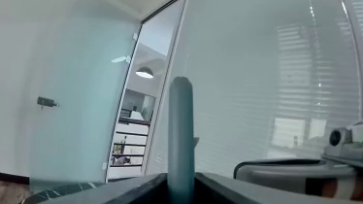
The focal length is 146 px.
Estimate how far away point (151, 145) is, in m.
1.068
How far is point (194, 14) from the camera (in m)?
1.081
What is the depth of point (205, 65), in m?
0.890
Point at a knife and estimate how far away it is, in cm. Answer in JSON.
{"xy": [179, 146], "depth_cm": 9.6}
